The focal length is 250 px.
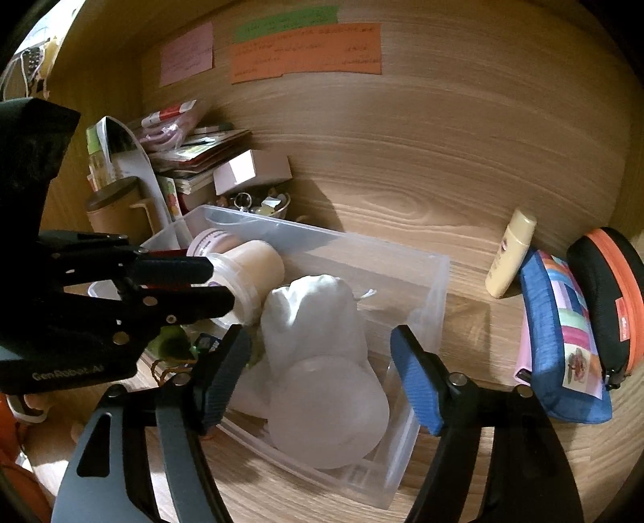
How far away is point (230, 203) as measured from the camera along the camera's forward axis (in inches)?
11.19

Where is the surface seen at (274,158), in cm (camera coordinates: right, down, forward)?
(-5.2, -13.2, 27.9)

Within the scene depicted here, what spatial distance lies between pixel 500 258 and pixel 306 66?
30.1 cm

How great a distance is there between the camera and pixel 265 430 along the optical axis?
14.1 centimetres

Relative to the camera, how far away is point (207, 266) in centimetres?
14.8

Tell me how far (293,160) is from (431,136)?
173 millimetres

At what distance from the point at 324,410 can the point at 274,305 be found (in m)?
0.085

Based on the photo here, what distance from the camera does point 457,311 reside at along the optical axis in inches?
8.77

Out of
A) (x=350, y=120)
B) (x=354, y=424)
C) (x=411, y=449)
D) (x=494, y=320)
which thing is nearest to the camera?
(x=411, y=449)

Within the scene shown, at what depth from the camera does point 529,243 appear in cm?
17.6

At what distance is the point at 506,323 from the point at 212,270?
0.914 feet

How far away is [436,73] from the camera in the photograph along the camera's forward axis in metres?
0.167

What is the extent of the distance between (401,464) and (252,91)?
37.8 centimetres

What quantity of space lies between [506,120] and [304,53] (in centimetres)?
22.9

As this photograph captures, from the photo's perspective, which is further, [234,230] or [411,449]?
[234,230]

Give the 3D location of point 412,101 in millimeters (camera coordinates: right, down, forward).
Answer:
(96, -170, 198)

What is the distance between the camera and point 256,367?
0.533 feet

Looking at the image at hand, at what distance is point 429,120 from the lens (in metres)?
0.202

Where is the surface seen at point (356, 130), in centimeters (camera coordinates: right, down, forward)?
(4.3, -15.2, 24.4)

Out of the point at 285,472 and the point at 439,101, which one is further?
the point at 439,101

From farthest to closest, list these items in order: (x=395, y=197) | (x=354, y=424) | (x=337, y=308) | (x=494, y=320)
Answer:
1. (x=395, y=197)
2. (x=494, y=320)
3. (x=337, y=308)
4. (x=354, y=424)

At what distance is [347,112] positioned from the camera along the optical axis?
0.235m

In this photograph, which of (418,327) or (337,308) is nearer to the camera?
(337,308)
